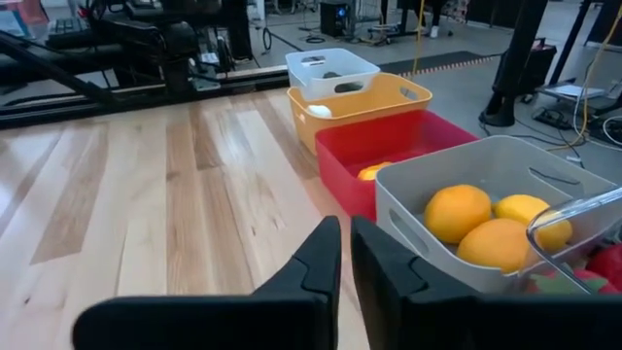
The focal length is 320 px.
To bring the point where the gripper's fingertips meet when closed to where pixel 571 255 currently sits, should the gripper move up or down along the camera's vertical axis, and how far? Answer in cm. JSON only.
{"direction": "down", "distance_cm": 4.1}

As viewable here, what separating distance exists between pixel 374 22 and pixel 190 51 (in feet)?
16.662

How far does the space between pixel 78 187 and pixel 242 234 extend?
263mm

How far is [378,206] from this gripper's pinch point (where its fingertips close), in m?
0.206

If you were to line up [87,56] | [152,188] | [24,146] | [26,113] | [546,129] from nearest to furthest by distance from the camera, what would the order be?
1. [152,188]
2. [24,146]
3. [26,113]
4. [87,56]
5. [546,129]

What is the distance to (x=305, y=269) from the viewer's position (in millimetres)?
68

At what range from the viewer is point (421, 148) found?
484 millimetres

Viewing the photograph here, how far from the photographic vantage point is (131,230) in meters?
0.358

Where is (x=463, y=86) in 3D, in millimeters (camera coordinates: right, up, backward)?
(1520, 936, -3232)

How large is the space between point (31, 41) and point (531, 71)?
329.4 centimetres

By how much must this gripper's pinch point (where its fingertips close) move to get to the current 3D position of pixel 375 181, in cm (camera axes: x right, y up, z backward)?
(4.6, 1.4, -18.7)

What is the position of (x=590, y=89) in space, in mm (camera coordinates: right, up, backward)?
(2313, 732, -2628)

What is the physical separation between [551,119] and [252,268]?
9.781 feet

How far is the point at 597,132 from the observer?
7.357 ft

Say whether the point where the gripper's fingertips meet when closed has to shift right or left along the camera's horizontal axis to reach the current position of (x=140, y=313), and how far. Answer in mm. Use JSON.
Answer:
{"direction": "left", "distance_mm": 31}

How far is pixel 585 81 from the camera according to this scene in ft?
8.754

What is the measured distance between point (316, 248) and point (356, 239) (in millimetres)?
15

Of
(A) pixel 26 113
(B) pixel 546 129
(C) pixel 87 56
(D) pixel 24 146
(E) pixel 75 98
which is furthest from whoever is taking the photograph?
(B) pixel 546 129

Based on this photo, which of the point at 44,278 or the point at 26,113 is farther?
the point at 26,113

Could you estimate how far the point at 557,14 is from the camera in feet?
13.478

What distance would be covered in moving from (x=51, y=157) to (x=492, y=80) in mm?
3787

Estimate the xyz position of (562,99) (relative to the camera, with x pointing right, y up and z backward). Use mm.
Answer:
(2095, 657, -2651)

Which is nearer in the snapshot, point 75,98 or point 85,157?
point 85,157

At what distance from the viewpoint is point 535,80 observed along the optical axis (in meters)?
2.822

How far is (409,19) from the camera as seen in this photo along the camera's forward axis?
16.988 ft

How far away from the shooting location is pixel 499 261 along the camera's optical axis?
25.2cm

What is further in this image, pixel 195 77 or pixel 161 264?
pixel 195 77
